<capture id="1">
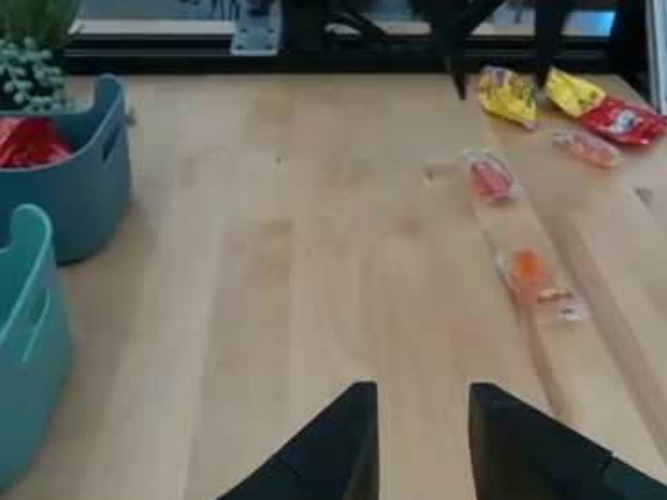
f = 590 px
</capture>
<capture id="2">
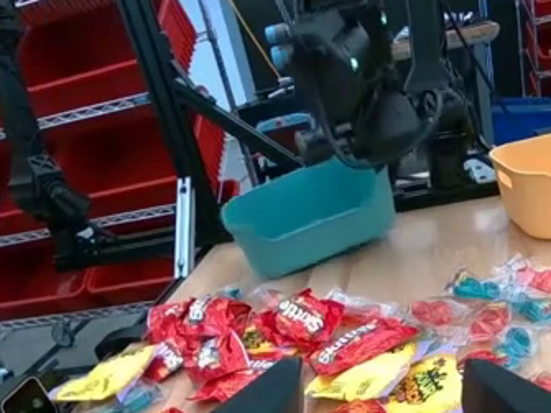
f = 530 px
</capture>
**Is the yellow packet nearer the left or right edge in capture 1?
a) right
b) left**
a)

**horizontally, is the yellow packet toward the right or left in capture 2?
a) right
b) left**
b)

